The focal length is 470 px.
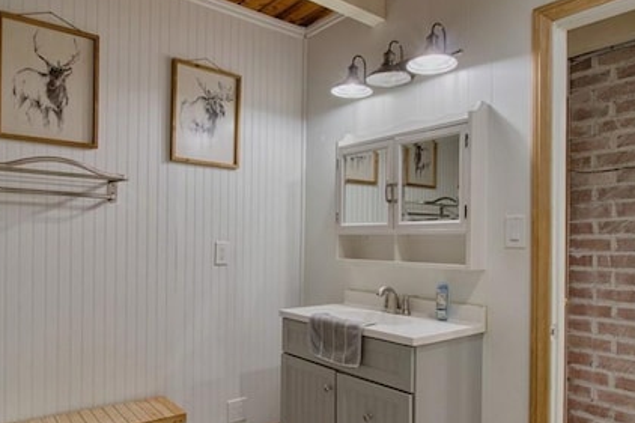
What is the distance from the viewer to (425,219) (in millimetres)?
2193

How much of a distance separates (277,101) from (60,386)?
1.92 meters

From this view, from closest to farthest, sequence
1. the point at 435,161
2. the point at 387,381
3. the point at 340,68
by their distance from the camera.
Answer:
the point at 387,381 → the point at 435,161 → the point at 340,68

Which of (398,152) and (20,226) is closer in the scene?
(20,226)

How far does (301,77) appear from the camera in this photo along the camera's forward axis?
299 cm

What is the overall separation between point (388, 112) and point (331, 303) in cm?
110

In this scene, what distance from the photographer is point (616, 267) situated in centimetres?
285

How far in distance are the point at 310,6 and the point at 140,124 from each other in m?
1.18

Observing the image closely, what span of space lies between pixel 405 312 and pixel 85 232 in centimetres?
155

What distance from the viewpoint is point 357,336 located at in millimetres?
1922

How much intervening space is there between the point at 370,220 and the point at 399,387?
0.88 metres

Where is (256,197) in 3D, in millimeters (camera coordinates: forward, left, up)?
(2728, 360, 77)

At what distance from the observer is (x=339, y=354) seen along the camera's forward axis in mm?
1982

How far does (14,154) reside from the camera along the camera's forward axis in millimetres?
1898

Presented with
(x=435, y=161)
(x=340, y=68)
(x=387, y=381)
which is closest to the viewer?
(x=387, y=381)

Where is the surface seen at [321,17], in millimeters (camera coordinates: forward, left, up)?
(2870, -11, 1150)

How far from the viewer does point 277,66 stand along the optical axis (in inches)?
113

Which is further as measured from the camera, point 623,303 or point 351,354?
point 623,303

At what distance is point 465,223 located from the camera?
6.66 feet

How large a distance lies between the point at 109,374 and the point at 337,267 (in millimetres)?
1333

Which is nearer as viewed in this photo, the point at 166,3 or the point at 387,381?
the point at 387,381

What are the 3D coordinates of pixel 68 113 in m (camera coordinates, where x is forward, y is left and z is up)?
(2.04, 1.12, 0.44)

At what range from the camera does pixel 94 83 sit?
211 centimetres
